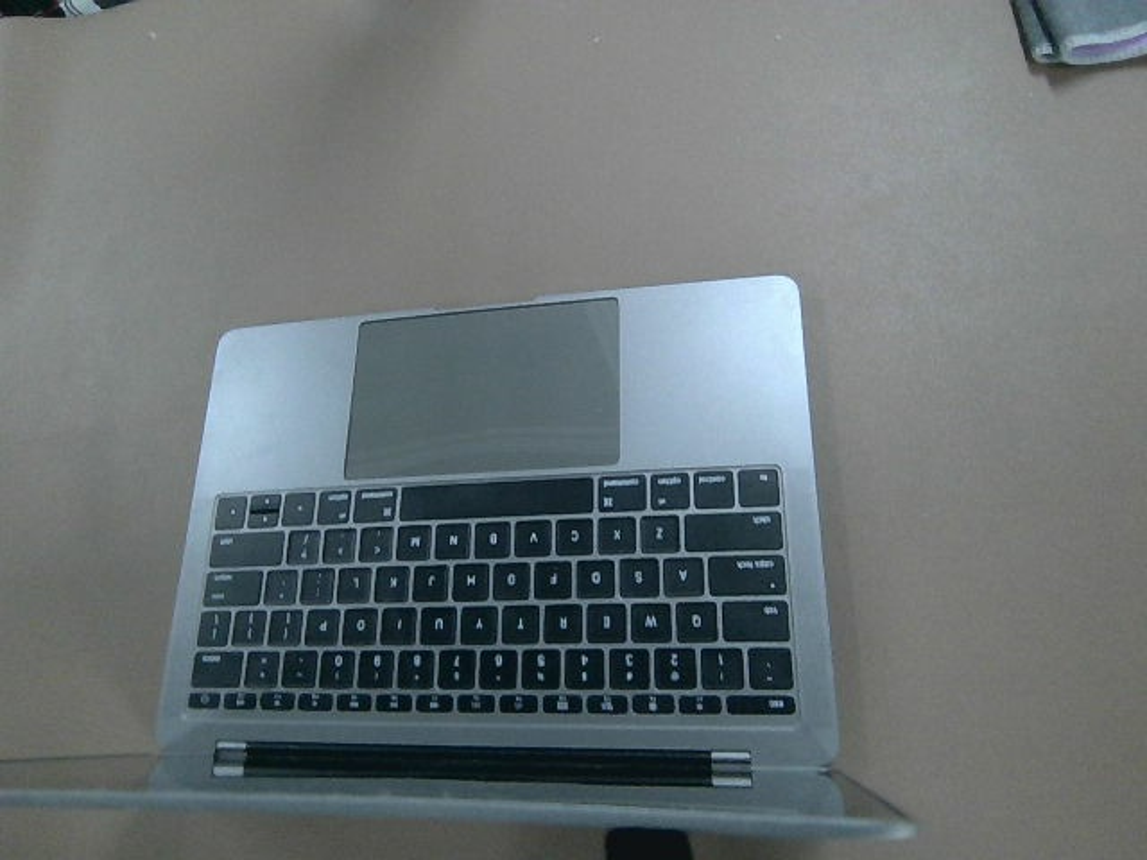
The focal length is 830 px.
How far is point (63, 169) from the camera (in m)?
0.530
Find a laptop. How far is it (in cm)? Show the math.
Position in the image: (504, 550)
Endpoints: (178, 597), (819, 541)
Size in pixels = sqrt((819 - 178)^2 + (597 - 541)^2) = 643 px
True size ≈ 30.5 cm
Distance = focal length * true size / size in pixels = 830 * 30.5 / 643 = 39.4 cm
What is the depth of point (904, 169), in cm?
40.1
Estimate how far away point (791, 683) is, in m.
0.333
